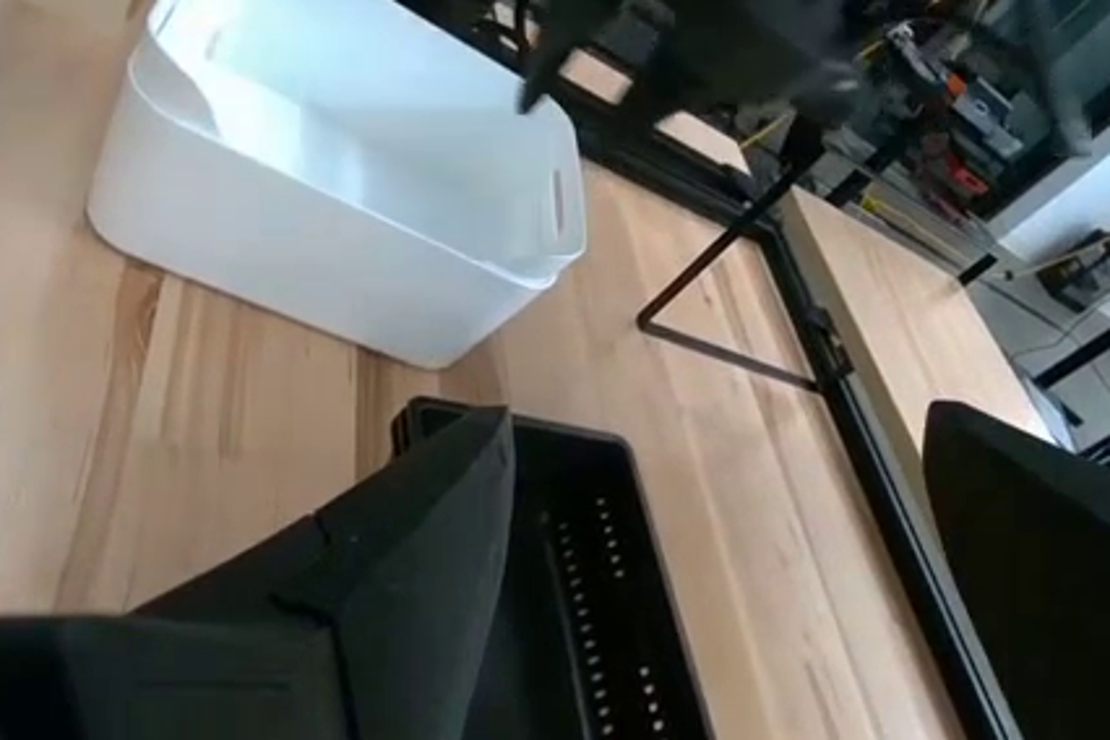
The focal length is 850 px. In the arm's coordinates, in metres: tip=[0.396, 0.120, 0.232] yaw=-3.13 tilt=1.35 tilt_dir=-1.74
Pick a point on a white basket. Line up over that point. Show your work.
White basket: pixel (277, 212)
Going straight down, the gripper lands: below the image
Error right in the image: about -0.067 m
Error up in the image: about 0.219 m
Image right, in the arm's axes = (cos(yaw), sin(yaw)) = (cos(-3.13), sin(-3.13)) = (-1.000, -0.012)
Image up, in the arm's axes = (-sin(yaw), cos(yaw)) = (0.012, -1.000)
Move = error right * image right + error up * image up = -0.067 * (-1.000, -0.012) + 0.219 * (0.012, -1.000) = (0.070, -0.218) m
Target = tip + move = (0.396, 0.120) + (0.070, -0.218) = (0.466, -0.098) m
Distance to move = sqrt(0.070^2 + (-0.218)^2) = 0.229 m
Lined up already (within 0.02 m)? 0.229 >= 0.02, so no
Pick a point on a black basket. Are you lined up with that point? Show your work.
Black basket: pixel (590, 694)
Going straight down, the gripper lands: below the image
Error right in the image: about 0.132 m
Error up in the image: about 0.101 m
Image right, in the arm's axes = (cos(yaw), sin(yaw)) = (cos(-3.13), sin(-3.13)) = (-1.000, -0.012)
Image up, in the arm's axes = (-sin(yaw), cos(yaw)) = (0.012, -1.000)
Move = error right * image right + error up * image up = 0.132 * (-1.000, -0.012) + 0.101 * (0.012, -1.000) = (-0.131, -0.103) m
Target = tip + move = (0.396, 0.120) + (-0.131, -0.103) = (0.265, 0.017) m
Distance to move = sqrt((-0.131)^2 + (-0.103)^2) = 0.167 m
Lined up (within 0.02 m)? 0.167 >= 0.02, so no
